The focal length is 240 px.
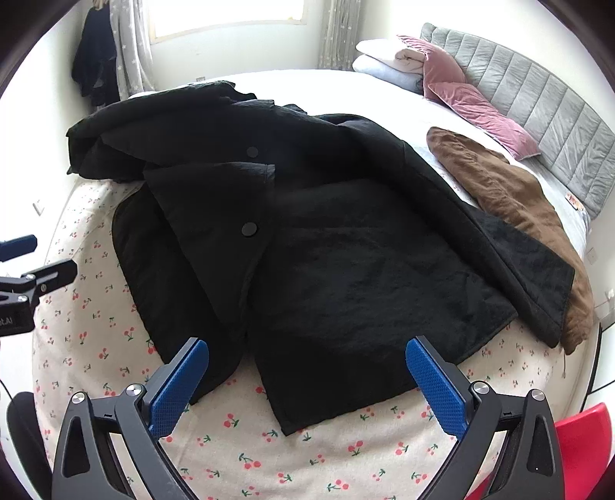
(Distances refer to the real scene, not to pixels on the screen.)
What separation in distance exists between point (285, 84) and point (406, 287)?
0.854 metres

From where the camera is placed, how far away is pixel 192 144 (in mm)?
227

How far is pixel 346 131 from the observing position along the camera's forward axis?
29.2 centimetres

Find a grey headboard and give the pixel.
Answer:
[538, 115]

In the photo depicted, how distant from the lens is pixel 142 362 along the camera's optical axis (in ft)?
0.581

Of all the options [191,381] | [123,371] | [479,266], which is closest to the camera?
[191,381]

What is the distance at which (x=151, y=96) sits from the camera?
173 millimetres

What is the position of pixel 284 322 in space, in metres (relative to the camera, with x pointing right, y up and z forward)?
(-0.021, -0.043, 0.188)

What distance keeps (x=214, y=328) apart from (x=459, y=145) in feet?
2.000

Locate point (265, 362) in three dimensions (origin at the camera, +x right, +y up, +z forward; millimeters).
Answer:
(-37, -77, 181)

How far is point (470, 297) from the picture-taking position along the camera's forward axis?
22.9cm

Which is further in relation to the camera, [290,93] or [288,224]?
[290,93]

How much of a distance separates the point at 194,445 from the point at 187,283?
6.26 inches

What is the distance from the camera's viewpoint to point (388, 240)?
25.0 centimetres

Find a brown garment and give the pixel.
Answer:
(518, 215)

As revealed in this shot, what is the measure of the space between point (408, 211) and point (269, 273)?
0.648 feet

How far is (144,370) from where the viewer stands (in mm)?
173

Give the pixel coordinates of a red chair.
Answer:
(576, 442)

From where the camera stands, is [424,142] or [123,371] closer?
[123,371]

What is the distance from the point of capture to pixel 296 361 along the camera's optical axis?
18.1cm
